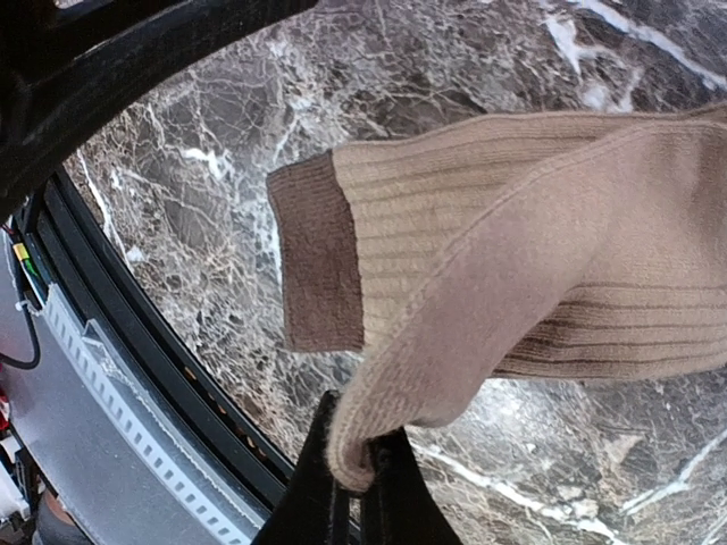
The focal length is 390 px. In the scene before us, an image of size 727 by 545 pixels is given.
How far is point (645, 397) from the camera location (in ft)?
0.349

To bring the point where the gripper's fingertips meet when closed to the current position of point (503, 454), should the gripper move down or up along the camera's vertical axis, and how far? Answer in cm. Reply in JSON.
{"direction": "down", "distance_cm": 4.0}

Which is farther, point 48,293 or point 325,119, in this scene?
point 48,293

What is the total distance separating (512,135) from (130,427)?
0.907 ft

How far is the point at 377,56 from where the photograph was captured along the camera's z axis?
0.379 ft

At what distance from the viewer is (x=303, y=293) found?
0.142 m

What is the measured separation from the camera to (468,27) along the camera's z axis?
0.102m

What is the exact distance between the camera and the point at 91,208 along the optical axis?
0.627ft

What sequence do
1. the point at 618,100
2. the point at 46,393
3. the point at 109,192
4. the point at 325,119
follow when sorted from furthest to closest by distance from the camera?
1. the point at 46,393
2. the point at 109,192
3. the point at 325,119
4. the point at 618,100

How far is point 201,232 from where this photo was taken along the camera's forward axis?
0.526 feet

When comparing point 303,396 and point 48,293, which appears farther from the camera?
point 48,293

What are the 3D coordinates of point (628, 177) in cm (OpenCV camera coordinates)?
(7.8, -2.7, 8.9)

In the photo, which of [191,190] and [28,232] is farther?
[28,232]

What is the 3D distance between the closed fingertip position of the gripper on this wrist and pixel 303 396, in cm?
8.6

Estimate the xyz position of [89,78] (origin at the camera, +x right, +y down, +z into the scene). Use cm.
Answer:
(-4.0, -3.0, 4.5)

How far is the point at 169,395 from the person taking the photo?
0.200m

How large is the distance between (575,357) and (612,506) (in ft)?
0.274

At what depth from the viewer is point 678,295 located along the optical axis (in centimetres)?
8.8

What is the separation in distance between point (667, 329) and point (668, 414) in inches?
1.65

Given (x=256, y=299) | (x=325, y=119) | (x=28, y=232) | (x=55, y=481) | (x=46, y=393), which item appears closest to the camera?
(x=325, y=119)

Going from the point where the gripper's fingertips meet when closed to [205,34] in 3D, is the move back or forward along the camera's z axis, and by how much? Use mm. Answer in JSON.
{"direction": "back", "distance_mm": 28}

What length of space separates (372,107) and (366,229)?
0.041 metres

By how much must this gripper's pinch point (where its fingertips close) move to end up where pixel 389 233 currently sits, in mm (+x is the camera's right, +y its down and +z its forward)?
(11, -43, 42)

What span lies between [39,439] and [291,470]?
1.396 feet

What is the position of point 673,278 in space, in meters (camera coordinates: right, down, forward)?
(0.095, 0.002, 0.088)

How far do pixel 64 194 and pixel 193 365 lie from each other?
14.6cm

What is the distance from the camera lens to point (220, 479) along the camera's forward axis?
19.8cm
